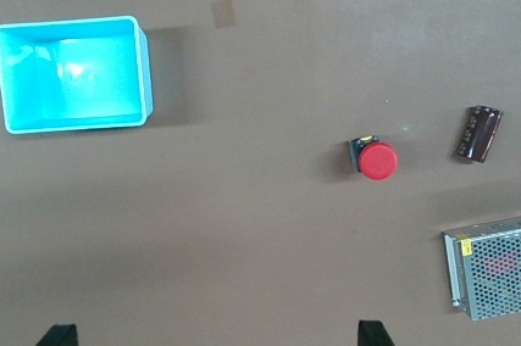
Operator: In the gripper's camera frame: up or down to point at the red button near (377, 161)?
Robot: up
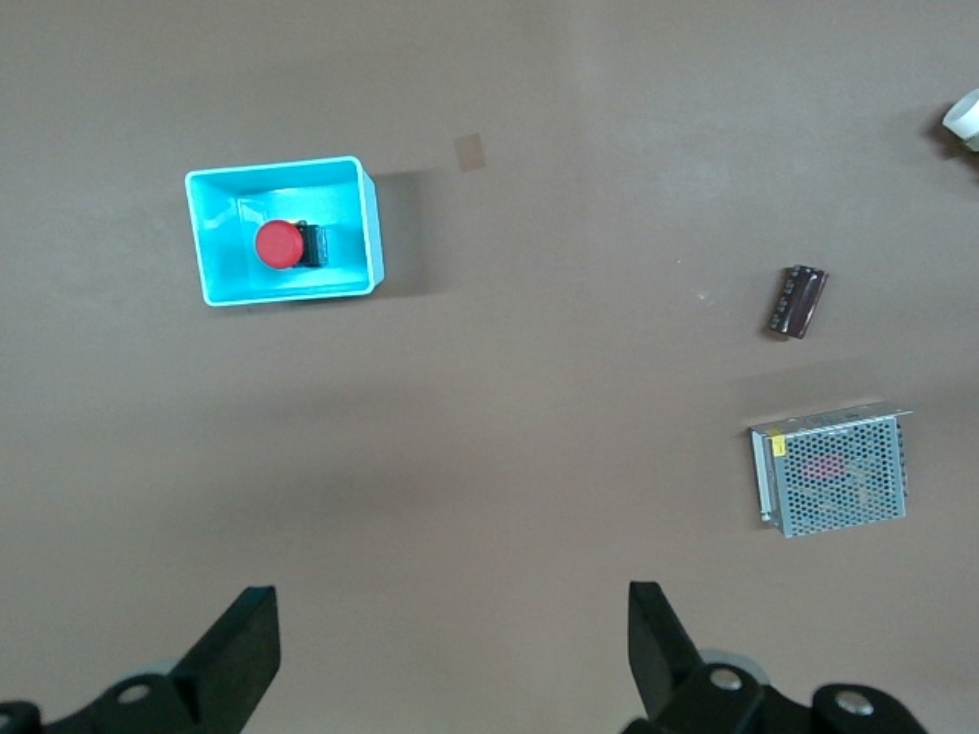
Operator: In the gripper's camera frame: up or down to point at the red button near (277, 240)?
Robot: up
